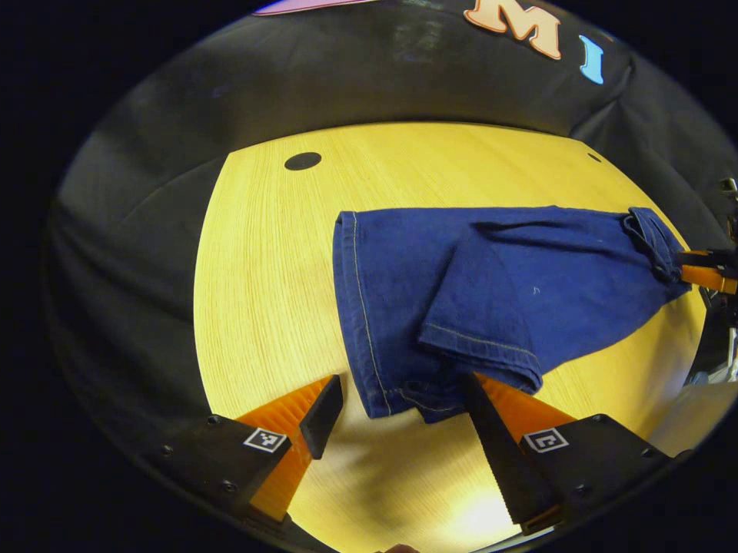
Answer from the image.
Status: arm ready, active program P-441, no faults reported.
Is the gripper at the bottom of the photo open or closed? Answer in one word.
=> Open
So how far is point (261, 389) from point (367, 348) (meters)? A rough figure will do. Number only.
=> 0.08
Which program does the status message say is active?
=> The active program is P-441.
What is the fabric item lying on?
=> On a wooden tabletop
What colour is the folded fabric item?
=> Dark blue
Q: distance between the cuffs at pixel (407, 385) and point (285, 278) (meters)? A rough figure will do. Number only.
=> 0.12
